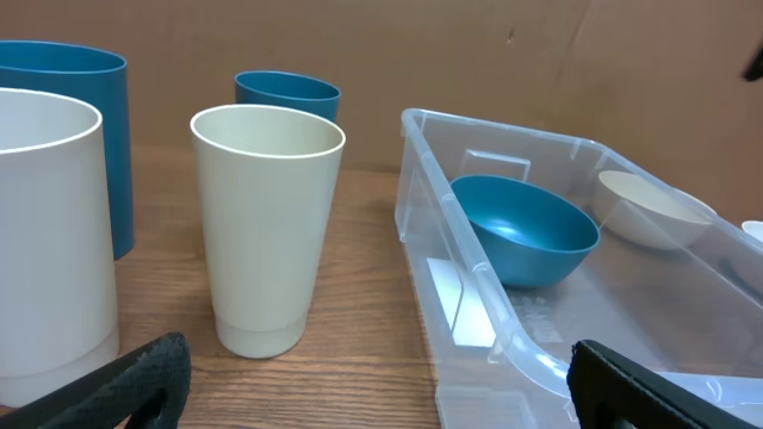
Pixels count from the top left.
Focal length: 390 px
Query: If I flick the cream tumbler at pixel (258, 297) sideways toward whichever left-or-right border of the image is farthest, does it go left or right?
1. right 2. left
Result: 1
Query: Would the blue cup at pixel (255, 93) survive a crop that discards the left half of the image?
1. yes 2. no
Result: 2
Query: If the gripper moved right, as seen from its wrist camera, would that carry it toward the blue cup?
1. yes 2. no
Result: 2
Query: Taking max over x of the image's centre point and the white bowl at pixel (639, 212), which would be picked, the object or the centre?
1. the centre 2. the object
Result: 2
